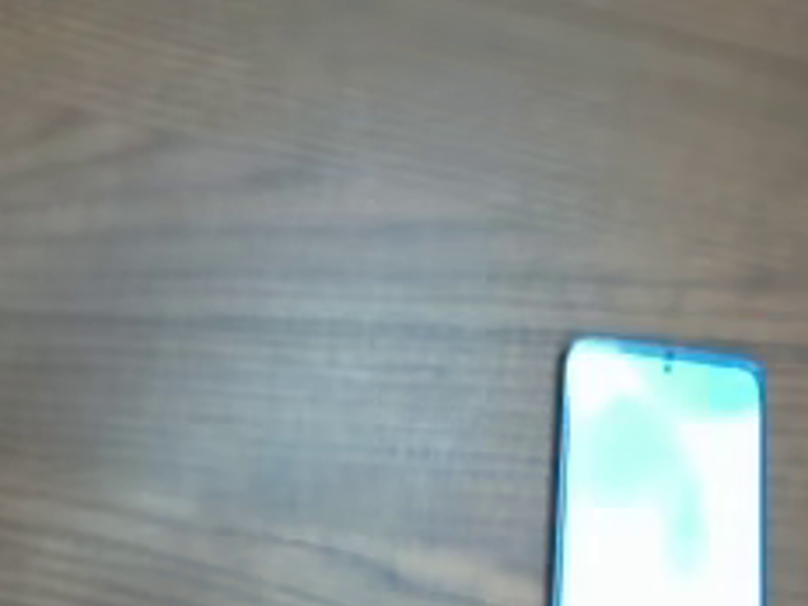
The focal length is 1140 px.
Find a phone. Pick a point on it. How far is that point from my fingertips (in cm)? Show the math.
Where the fingertips would meet: at (365, 562), depth ≈ 9.5 cm
Phone: at (659, 478), depth ≈ 39.1 cm
Forward = object depth - fingertip depth = 39.1 - 9.5 = 29.6 cm
Right of the fingertips ≈ 9.8 cm
Down from the fingertips ≈ 7.6 cm
Straight-line distance = sqrt(forward^2 + right^2 + down^2) = sqrt(29.6^2 + 9.8^2 + 7.6^2) = 32.1 cm
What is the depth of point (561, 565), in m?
0.378
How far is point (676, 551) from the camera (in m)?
0.385
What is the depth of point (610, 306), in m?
0.415
